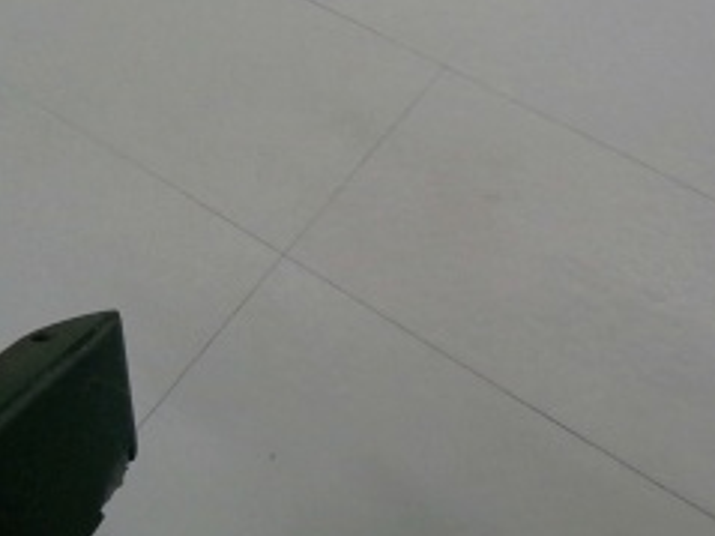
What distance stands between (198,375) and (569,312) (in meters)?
0.107

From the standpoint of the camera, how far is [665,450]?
0.168m

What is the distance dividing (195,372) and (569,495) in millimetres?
106

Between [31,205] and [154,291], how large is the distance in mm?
52

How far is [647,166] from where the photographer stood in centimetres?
21.1

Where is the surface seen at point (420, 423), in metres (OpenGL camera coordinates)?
(0.017, -0.042, -0.173)

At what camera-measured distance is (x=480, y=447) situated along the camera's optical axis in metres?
0.170

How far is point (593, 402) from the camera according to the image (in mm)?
174

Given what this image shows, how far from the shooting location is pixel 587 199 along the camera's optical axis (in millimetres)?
205

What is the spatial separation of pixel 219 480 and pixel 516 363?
86 millimetres

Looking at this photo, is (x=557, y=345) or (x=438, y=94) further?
(x=438, y=94)

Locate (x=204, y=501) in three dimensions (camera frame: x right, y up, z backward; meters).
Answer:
(-0.039, -0.060, -0.165)

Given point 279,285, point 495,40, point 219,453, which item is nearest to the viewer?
point 219,453

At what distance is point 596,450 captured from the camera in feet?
0.552

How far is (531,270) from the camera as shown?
0.636ft

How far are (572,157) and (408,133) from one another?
0.180 feet

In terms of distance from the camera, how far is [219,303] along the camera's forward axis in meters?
0.191

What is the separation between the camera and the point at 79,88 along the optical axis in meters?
0.231

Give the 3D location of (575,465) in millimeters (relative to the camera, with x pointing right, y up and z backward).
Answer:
(58, -52, -166)

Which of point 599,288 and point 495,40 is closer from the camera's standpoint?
point 599,288

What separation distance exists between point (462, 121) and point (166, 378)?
0.413 ft

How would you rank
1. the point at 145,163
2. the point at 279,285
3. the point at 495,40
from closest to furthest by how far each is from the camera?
the point at 279,285, the point at 145,163, the point at 495,40

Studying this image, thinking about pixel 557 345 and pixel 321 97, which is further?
pixel 321 97
